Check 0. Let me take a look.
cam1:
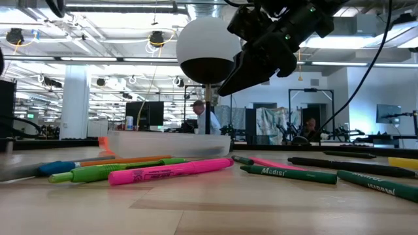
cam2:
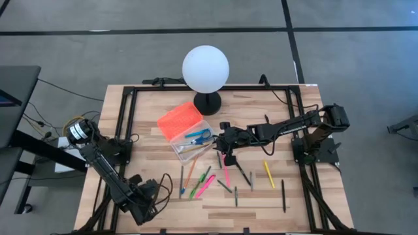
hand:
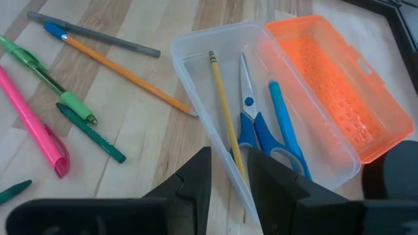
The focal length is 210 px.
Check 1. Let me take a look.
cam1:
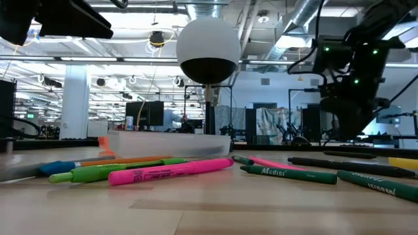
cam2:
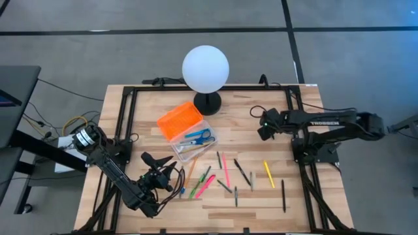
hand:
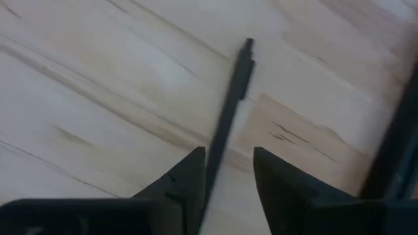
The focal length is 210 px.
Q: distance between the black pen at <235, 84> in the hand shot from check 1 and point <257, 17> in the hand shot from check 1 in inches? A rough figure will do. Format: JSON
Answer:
{"result_in": 2}
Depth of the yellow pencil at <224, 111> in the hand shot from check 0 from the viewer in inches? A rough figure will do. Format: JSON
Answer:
{"result_in": 9}
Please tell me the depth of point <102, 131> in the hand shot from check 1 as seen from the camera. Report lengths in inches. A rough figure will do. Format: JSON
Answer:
{"result_in": 5}
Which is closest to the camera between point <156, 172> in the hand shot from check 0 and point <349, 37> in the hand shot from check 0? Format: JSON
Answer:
{"result": "point <156, 172> in the hand shot from check 0"}
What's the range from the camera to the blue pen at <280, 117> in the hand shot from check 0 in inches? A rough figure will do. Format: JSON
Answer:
{"result_in": 10}
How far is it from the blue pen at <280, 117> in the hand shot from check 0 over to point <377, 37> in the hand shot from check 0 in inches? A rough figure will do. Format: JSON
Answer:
{"result_in": 14}
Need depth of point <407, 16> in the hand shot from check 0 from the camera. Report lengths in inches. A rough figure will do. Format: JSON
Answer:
{"result_in": 17}
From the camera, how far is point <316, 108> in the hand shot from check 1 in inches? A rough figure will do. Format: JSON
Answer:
{"result_in": 6}
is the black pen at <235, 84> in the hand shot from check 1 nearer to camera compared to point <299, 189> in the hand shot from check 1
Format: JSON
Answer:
{"result": false}
